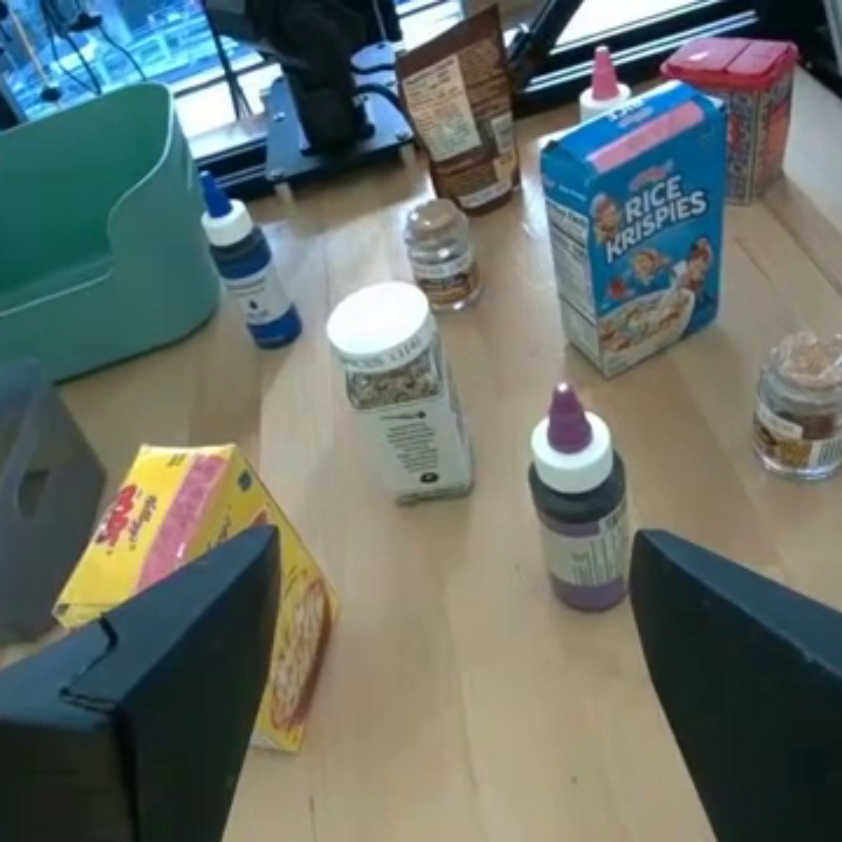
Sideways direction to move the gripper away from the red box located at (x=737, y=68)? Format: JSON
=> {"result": "left"}
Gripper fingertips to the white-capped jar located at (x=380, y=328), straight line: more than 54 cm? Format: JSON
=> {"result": false}
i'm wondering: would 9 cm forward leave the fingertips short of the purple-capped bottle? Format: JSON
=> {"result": true}
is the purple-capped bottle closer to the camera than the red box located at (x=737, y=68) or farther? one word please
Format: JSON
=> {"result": "closer"}
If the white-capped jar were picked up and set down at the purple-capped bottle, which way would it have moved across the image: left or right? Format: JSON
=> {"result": "right"}
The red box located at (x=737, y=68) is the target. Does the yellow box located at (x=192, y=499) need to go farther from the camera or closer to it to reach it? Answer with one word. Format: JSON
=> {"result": "farther"}
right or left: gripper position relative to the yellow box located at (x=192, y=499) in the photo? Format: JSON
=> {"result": "right"}
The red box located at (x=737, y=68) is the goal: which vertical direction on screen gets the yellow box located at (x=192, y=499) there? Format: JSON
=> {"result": "up"}
